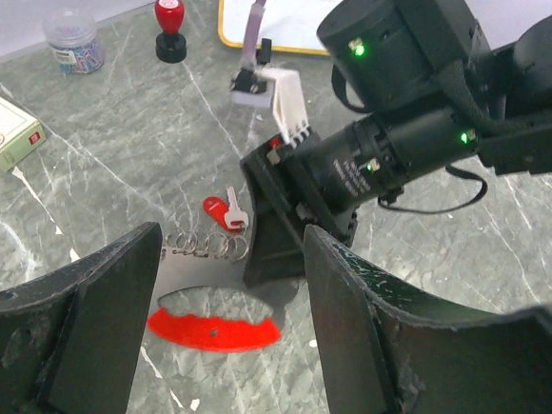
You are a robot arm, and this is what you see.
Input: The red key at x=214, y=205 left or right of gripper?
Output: Left
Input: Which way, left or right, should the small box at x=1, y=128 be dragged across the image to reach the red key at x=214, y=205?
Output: Right
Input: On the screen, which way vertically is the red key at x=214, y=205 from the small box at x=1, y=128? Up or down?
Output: Down
